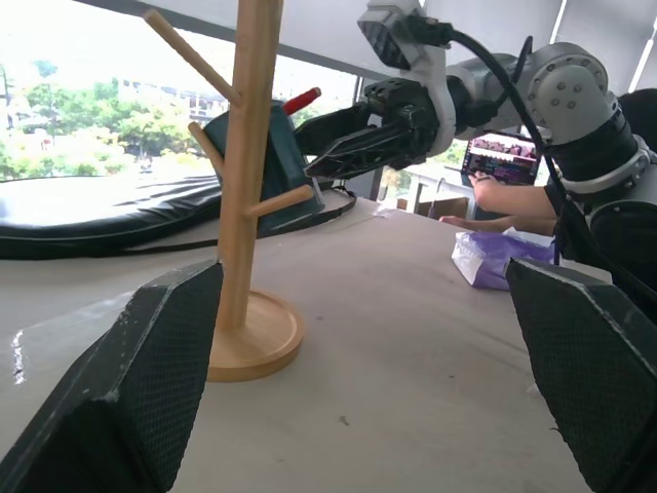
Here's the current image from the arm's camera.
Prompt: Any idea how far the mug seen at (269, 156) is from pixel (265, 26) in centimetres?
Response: 7.8 cm

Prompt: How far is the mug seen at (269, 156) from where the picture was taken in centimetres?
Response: 27.2 cm

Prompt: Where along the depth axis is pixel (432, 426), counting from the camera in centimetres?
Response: 26.6 cm

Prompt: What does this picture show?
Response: A robot arm holds a dark teal object beside a wooden peg stand on a pale table, with a purple and white packet, a person's arm near a laptop, and windows looking out on trees in the background.

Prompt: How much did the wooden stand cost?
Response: I can't tell from the photo.

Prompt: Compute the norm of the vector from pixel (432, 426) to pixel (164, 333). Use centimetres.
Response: 24.3 cm

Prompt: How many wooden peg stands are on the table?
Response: There is one wooden peg stand.

